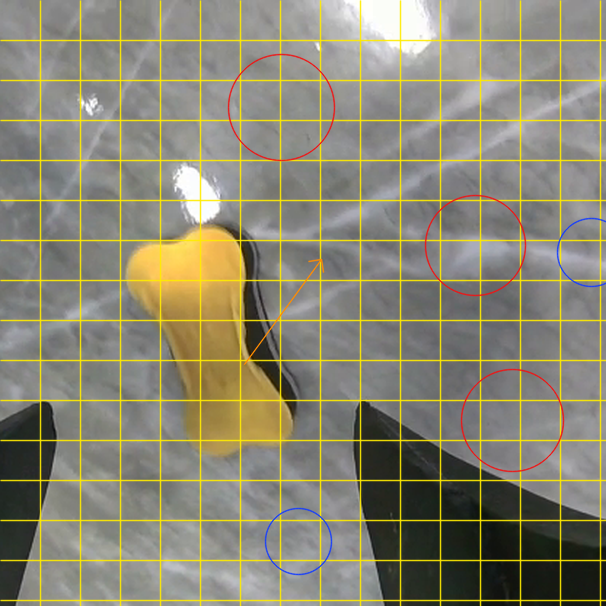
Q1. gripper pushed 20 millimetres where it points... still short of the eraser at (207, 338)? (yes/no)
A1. Yes.

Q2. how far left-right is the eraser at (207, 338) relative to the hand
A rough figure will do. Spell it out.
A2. Right by one millimetre.

